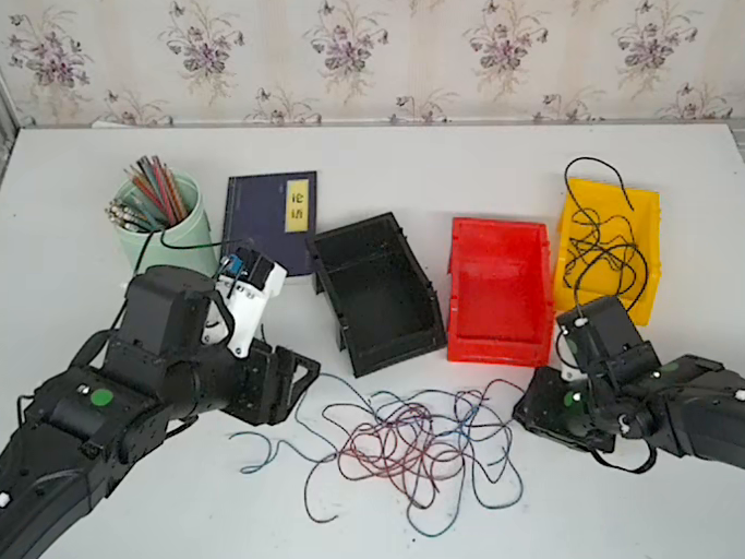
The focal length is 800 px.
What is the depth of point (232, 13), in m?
1.132
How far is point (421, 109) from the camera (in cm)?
125.7
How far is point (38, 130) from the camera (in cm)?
124.9
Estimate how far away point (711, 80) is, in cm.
122.9
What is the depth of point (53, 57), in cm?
118.4
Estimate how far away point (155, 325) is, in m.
0.595
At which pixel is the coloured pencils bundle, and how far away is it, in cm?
(149, 195), 97.8 cm
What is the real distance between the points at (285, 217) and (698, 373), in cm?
60.4
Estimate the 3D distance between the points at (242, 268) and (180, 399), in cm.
12.4
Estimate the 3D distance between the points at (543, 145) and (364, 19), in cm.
36.3
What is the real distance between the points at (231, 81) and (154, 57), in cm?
11.8
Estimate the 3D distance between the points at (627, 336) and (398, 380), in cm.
30.8
